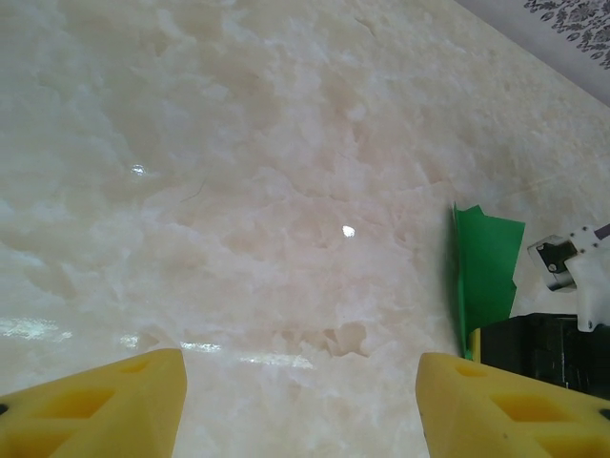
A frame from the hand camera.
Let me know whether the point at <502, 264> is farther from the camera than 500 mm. No
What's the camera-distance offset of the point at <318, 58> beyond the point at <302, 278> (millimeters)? Around 50 mm
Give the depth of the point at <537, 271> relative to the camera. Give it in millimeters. Around 435 mm
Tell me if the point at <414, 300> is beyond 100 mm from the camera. Yes
